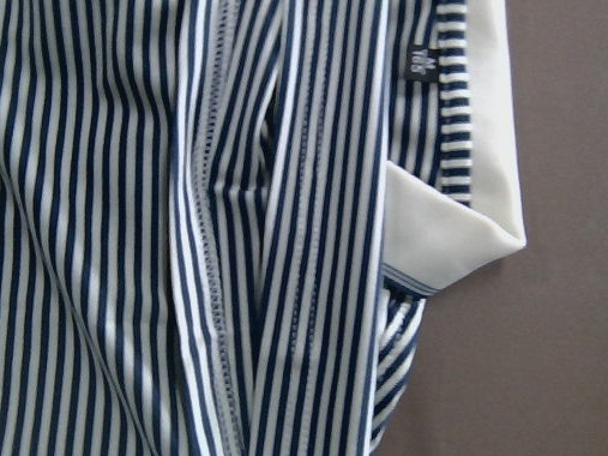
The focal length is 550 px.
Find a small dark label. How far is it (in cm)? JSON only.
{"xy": [422, 58], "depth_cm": 21.5}
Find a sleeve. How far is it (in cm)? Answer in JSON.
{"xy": [452, 190], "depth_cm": 21.2}
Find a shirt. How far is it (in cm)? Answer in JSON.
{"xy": [182, 205], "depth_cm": 19.8}
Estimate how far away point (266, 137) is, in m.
0.211
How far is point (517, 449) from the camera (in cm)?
21.0
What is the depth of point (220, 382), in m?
0.200
